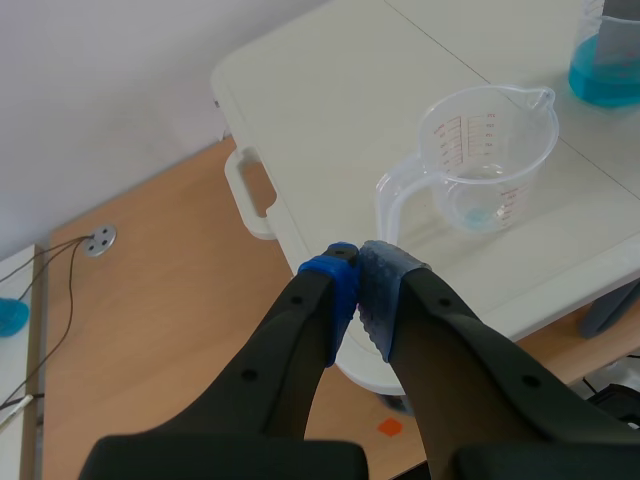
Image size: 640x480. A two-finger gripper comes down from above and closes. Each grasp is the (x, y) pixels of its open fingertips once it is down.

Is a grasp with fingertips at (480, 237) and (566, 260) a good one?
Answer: No

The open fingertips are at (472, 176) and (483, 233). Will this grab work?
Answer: Yes

